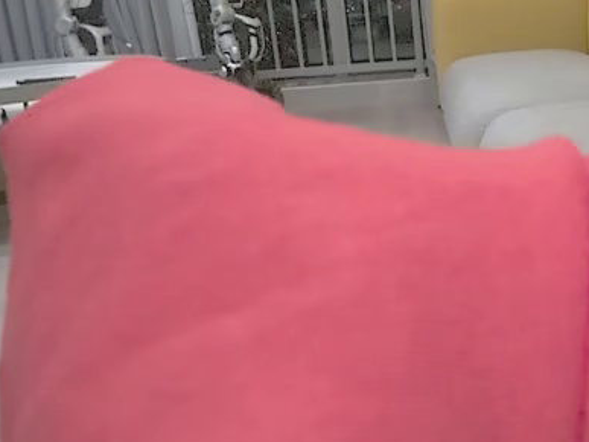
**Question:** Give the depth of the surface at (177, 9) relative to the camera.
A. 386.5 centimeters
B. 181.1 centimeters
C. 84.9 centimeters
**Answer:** A

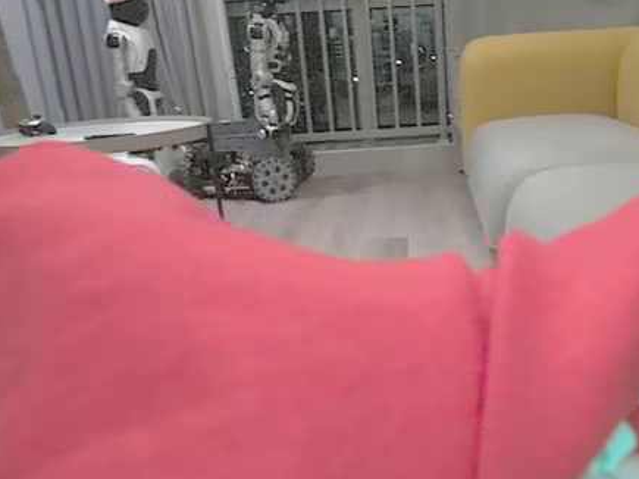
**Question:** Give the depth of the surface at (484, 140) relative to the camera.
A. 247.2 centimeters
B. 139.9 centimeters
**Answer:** A

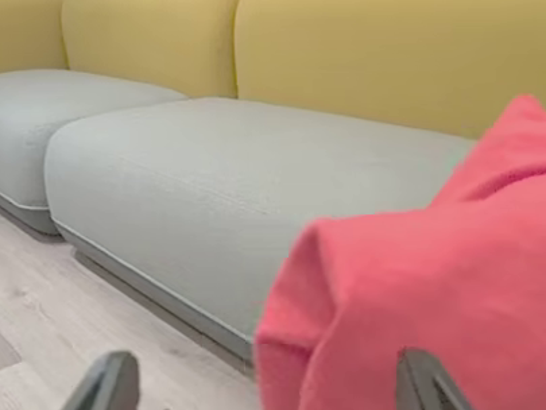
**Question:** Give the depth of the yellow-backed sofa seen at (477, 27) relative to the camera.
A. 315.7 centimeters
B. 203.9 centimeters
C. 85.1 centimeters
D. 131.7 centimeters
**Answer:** D

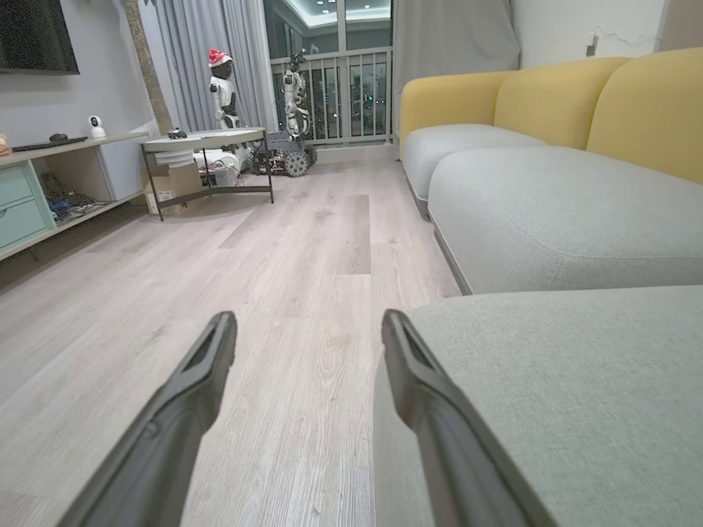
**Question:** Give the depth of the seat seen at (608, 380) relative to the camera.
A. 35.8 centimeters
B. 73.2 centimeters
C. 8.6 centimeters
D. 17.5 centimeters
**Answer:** A

